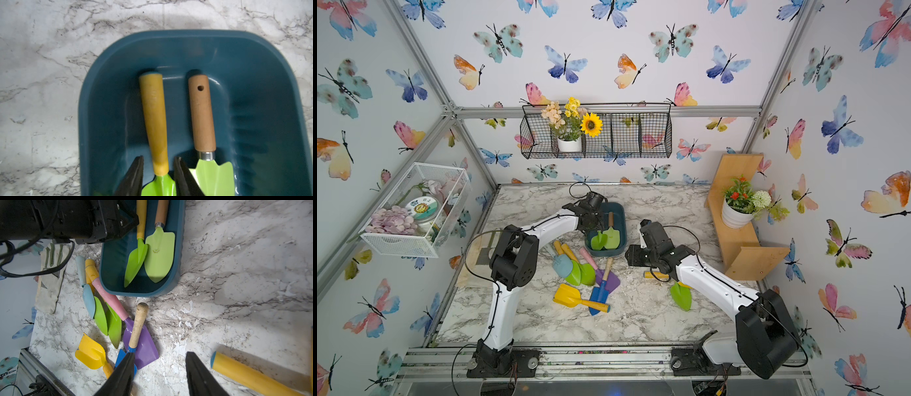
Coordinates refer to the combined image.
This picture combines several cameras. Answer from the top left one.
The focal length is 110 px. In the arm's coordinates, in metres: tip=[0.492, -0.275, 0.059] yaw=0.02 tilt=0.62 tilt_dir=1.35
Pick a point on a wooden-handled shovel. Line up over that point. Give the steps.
Wooden-handled shovel: at (201, 115)
Where the gripper would land: (154, 154)
Offset right in the image ~ 0.052 m
Offset up in the image ~ 0.037 m
Image right, in the arm's axes = (cos(yaw), sin(yaw)) = (cos(0.02), sin(0.02)) = (1.000, 0.020)
Image up, in the arm's axes = (-sin(yaw), cos(yaw)) = (-0.020, 1.000)
Move = offset right * image right + offset up * image up = 0.052 * (1.000, 0.020) + 0.037 * (-0.020, 1.000) = (0.051, 0.038) m
New position = tip + move = (0.492, -0.275) + (0.051, 0.038) = (0.543, -0.237) m
Distance to move = sqrt(0.051**2 + 0.038**2) = 0.064 m
Already lined up (within 0.02 m)? 0.064 >= 0.02, so no
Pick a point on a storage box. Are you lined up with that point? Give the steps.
Storage box: at (254, 68)
Where the gripper would land: (154, 154)
Offset right in the image ~ 0.090 m
Offset up in the image ~ 0.079 m
Image right, in the arm's axes = (cos(yaw), sin(yaw)) = (cos(0.02), sin(0.02)) = (1.000, 0.020)
Image up, in the arm's axes = (-sin(yaw), cos(yaw)) = (-0.020, 1.000)
Move = offset right * image right + offset up * image up = 0.090 * (1.000, 0.020) + 0.079 * (-0.020, 1.000) = (0.088, 0.081) m
New position = tip + move = (0.492, -0.275) + (0.088, 0.081) = (0.580, -0.194) m
Distance to move = sqrt(0.088**2 + 0.081**2) = 0.120 m
Lined up (within 0.02 m)? 0.120 >= 0.02, so no
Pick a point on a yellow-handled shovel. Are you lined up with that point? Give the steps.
Yellow-handled shovel: at (154, 118)
Where the gripper would land: (154, 154)
Offset right in the image ~ -0.001 m
Offset up in the image ~ 0.034 m
Image right, in the arm's axes = (cos(yaw), sin(yaw)) = (cos(0.02), sin(0.02)) = (1.000, 0.020)
Image up, in the arm's axes = (-sin(yaw), cos(yaw)) = (-0.020, 1.000)
Move = offset right * image right + offset up * image up = -0.001 * (1.000, 0.020) + 0.034 * (-0.020, 1.000) = (-0.002, 0.034) m
New position = tip + move = (0.492, -0.275) + (-0.002, 0.034) = (0.490, -0.241) m
Distance to move = sqrt((-0.002)**2 + 0.034**2) = 0.034 m
Lined up (within 0.02 m)? 0.034 >= 0.02, so no
